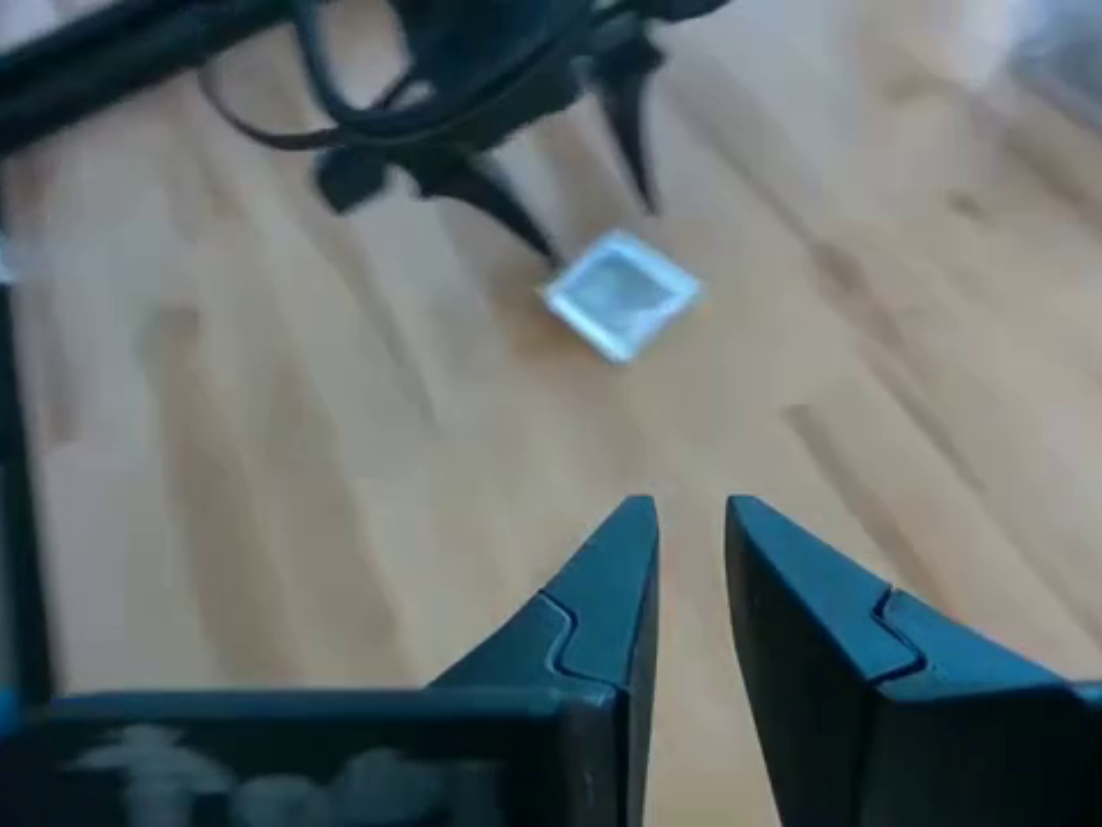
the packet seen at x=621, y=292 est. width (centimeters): 5.6
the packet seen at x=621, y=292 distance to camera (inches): 13.7
